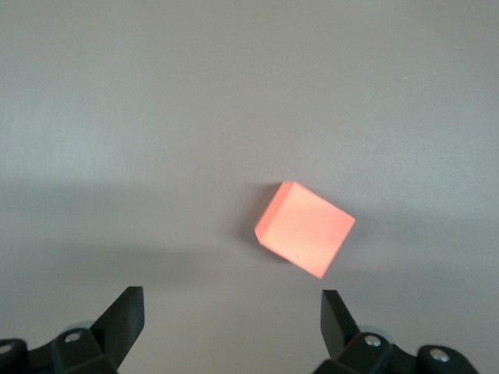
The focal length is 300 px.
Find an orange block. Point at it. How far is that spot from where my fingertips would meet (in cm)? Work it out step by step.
Where the fingertips would meet: pixel (232, 304), depth ~ 16.4 cm
Orange block: pixel (302, 227), depth ~ 25.4 cm
Forward = object depth - fingertip depth = 25.4 - 16.4 = 9.0 cm
Right of the fingertips ~ 5.2 cm
Down from the fingertips ~ -3.1 cm
Straight-line distance = sqrt(forward**2 + right**2 + down**2) = sqrt(9.0**2 + 5.2**2 + (-3.1)**2) = 10.8 cm
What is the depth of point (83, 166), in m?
0.303
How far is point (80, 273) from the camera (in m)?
0.305
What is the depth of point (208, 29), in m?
0.306
